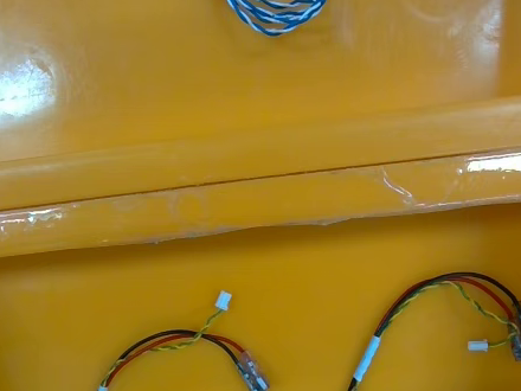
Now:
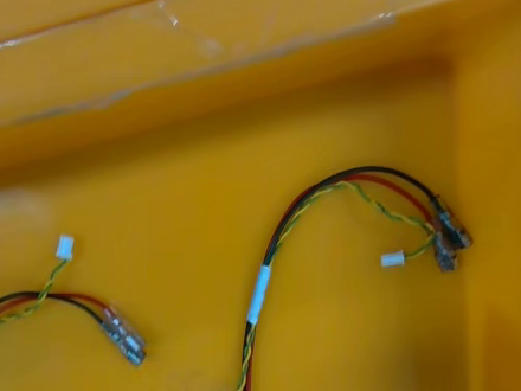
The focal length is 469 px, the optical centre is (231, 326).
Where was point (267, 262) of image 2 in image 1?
[378, 334]
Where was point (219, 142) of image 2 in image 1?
[359, 239]
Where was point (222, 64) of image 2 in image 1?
[414, 212]
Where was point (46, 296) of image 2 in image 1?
[200, 336]
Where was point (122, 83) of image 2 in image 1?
[345, 214]
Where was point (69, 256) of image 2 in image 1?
[225, 308]
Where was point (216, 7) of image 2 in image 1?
[418, 177]
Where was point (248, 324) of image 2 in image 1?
[353, 380]
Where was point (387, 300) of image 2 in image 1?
[468, 377]
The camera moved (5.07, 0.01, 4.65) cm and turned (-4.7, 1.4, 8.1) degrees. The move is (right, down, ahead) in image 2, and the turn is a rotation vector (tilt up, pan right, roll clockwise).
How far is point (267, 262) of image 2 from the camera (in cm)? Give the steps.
Match in image 1: (378, 334)
Lens distortion: small
Corrected for the turn = (378, 334) rotated by (4.7, -1.4, -8.1) degrees = (363, 276)
Disparity in x = 363 − 267 = 96 px
Pixels from centre = 363 − 231 = 132 px
Depth = (focal length × move right − pixels from centre × move ahead) ÷ disparity = (469 × 5.07 − 132 × 4.65) ÷ 96 = (2377.83 − 613.8) ÷ 96 = 1764.03 ÷ 96 = 18.4 cm
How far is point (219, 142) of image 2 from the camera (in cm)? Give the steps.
Match in image 1: (359, 239)
Lens distortion: small
Corrected for the turn = (359, 239) rotated by (4.7, -1.4, -8.1) degrees = (333, 183)
Disparity in x = 333 − 219 = 114 px
Pixels from centre = 333 − 231 = 102 px
Depth = (focal length × move right − pixels from centre × move ahead) ÷ disparity = (469 × 5.07 − 102 × 4.65) ÷ 114 = (2377.83 − 474.3) ÷ 114 = 1903.53 ÷ 114 = 16.7 cm
